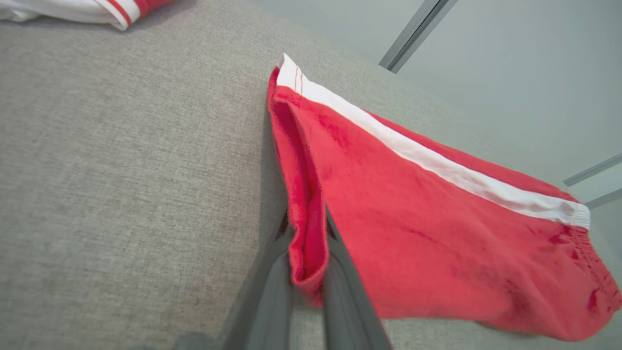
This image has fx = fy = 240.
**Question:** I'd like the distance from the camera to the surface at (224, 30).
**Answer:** The surface at (224, 30) sits about 20.2cm away.

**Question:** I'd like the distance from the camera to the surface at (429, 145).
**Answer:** The surface at (429, 145) sits about 20.7cm away.

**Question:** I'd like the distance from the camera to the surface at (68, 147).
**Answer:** The surface at (68, 147) sits about 10.2cm away.

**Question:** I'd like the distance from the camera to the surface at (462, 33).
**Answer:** The surface at (462, 33) sits about 55.6cm away.

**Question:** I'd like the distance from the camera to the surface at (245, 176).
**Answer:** The surface at (245, 176) sits about 13.0cm away.

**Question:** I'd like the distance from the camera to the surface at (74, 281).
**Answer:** The surface at (74, 281) sits about 8.0cm away.

